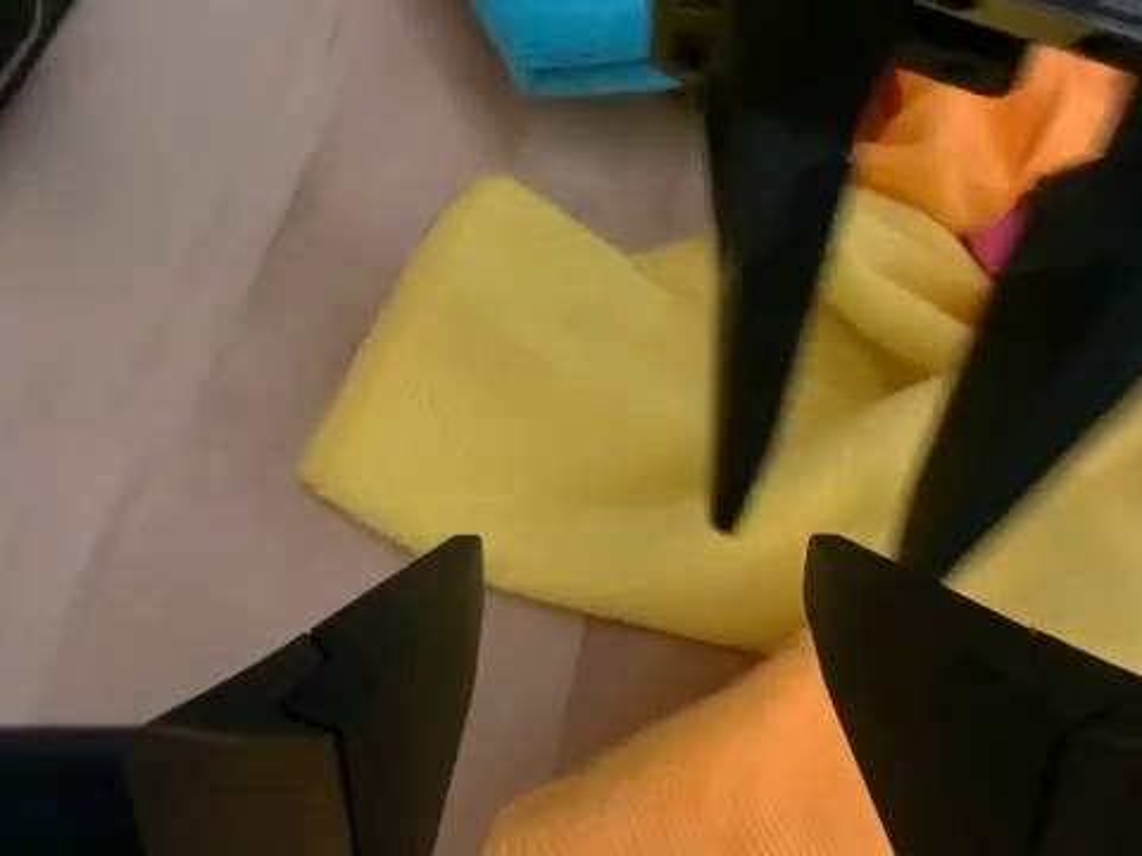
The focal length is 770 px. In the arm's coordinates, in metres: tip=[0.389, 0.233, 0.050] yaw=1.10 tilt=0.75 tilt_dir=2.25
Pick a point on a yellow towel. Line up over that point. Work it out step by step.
Yellow towel: pixel (546, 464)
Spot straight below the gripper: (524, 604)
Offset right in the picture: about 0.002 m
Offset up in the picture: about 0.029 m
Picture right, in the arm's axes = (cos(yaw), sin(yaw)) = (cos(1.10), sin(1.10)) = (0.454, 0.891)
Picture up, in the arm's axes = (-sin(yaw), cos(yaw)) = (-0.891, 0.454)
Move = offset right * picture right + offset up * picture up = 0.002 * (0.454, 0.891) + 0.029 * (-0.891, 0.454) = (-0.025, 0.015) m
New position = tip + move = (0.389, 0.233) + (-0.025, 0.015) = (0.364, 0.248) m
Distance to move = sqrt((-0.025)^2 + 0.015^2) = 0.029 m
Lined up to begin with (within 0.02 m)? 0.029 >= 0.02, so no
